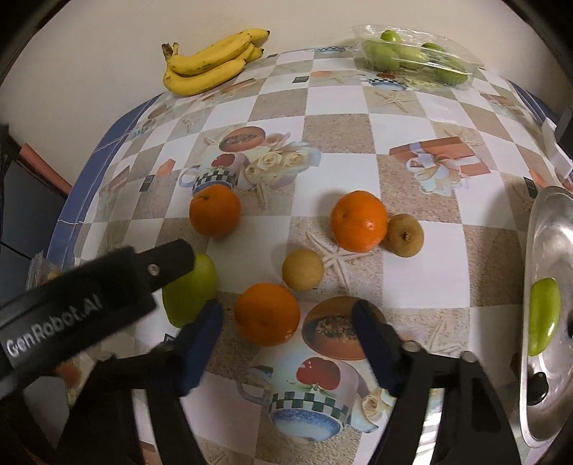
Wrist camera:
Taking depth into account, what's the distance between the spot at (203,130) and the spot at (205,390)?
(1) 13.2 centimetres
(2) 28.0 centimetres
(2)

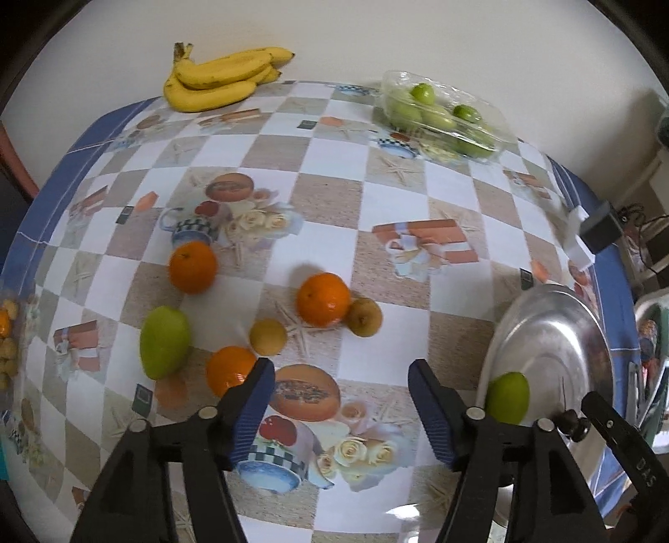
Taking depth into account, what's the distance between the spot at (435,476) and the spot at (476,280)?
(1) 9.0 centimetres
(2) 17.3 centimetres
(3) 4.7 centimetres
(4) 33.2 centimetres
(2)

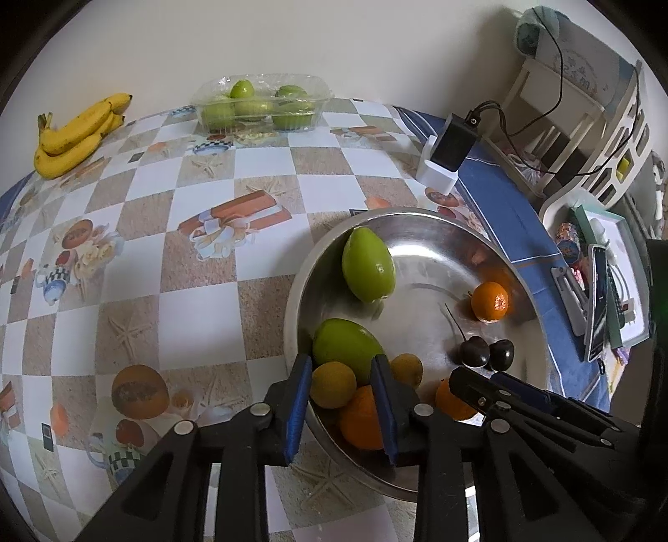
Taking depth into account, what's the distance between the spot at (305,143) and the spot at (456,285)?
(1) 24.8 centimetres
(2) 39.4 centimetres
(1)

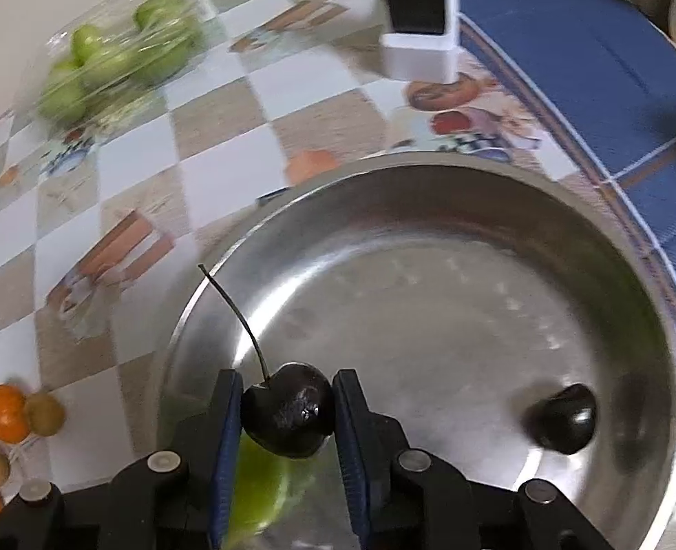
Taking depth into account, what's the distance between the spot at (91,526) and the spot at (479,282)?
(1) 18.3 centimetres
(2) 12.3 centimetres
(1)

